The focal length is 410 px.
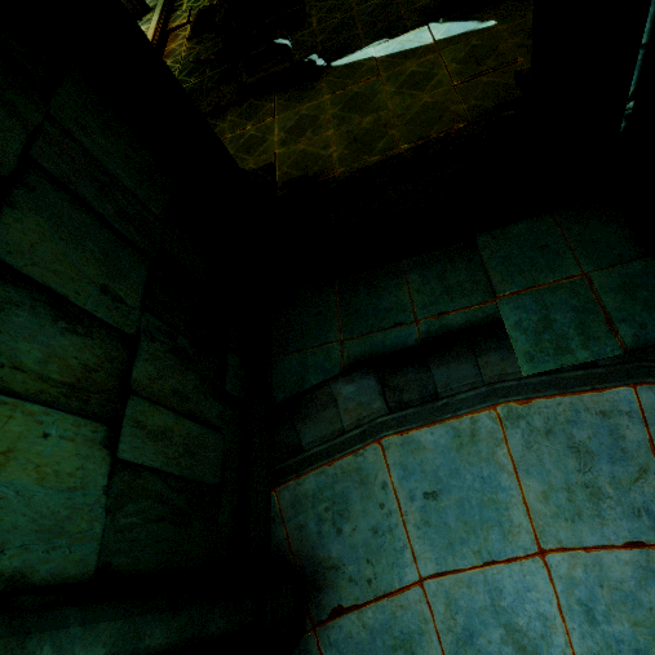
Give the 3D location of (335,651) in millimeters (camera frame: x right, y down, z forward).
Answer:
(73, 2328, 3109)

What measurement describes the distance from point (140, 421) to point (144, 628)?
1.14 metres

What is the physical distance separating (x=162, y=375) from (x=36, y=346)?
0.93 m

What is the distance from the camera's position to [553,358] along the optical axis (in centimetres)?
338

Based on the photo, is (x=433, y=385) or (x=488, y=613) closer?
(x=488, y=613)

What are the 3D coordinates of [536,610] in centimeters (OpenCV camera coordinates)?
(140, 187, 275)

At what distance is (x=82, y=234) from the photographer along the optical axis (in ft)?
9.06

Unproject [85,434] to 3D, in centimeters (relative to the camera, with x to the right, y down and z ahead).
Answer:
(-134, 59, 246)

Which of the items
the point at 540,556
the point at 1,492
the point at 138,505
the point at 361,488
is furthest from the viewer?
the point at 361,488

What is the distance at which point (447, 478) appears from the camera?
3.31 metres

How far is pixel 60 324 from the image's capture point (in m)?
2.46

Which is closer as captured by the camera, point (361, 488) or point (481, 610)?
point (481, 610)

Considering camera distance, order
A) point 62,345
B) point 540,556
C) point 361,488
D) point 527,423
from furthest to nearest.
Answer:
1. point 361,488
2. point 527,423
3. point 540,556
4. point 62,345

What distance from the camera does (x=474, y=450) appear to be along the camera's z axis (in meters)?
3.32

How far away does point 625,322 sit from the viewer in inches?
128

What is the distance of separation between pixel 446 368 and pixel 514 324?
74 cm

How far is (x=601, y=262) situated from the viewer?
3.56 m

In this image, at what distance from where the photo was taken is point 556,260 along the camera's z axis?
371 cm

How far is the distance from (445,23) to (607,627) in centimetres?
913

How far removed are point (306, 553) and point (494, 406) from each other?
1.95 m

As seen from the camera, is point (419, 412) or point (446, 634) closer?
point (446, 634)

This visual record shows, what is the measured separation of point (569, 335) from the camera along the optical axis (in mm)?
3413

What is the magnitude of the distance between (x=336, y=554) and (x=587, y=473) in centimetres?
201
